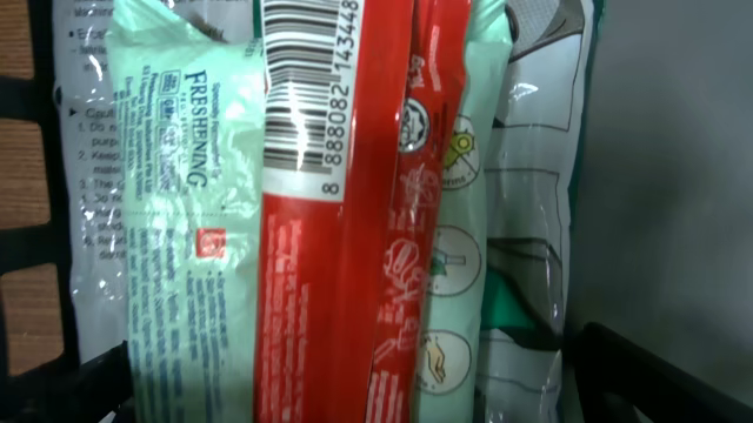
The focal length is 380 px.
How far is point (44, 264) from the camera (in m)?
0.096
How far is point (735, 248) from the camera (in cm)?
9.2
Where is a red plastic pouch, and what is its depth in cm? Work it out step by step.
Position in the image: (338, 53)
Endpoints: (264, 209), (387, 212)
Apparent span = √((387 − 264)² + (212 − 209)²) = 123 px
Real span ≈ 1.9 cm
Depth = focal length × real span / apparent span = 380 × 1.9 / 123 = 5.9 cm
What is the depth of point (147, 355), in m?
0.071
